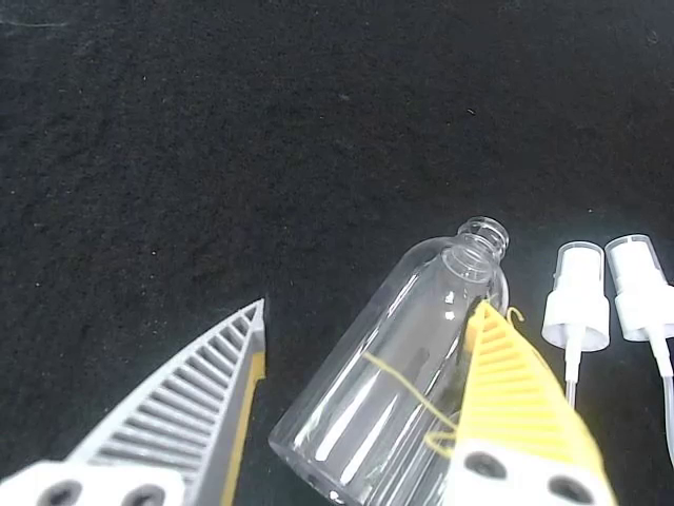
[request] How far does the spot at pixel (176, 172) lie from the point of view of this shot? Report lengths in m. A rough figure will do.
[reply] 0.21 m.
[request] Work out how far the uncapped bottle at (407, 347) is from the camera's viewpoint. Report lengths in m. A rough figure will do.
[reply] 0.16 m.
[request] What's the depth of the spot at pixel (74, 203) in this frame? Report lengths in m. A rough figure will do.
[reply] 0.19 m.
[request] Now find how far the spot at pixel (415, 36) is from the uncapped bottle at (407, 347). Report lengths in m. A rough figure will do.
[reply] 0.19 m.
